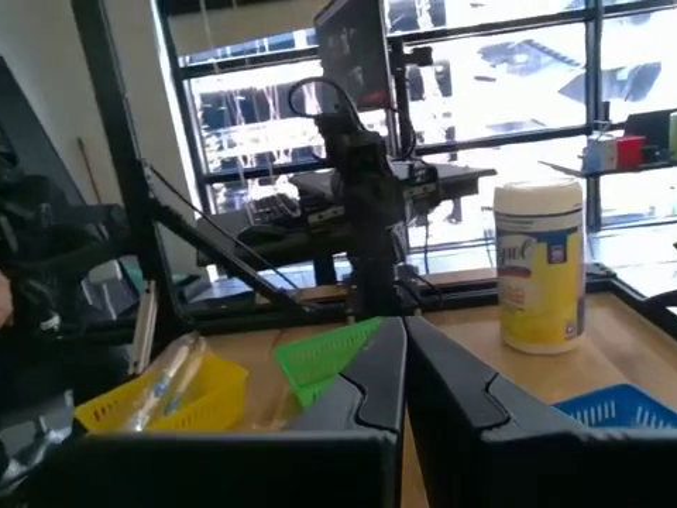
camera-to-pixel (261, 59) distance = 3.27 m.
pixel (92, 153) z-depth = 3.12 m.
true distance pixel (461, 436) to pixel (62, 76) = 3.62 m.
true distance pixel (92, 153) to pixel (384, 174) = 3.10 m.
range to pixel (461, 436) = 0.06 m.
est. distance pixel (446, 109) to pixel (261, 59) = 1.37 m.
pixel (384, 174) z distance from camera = 0.58 m.
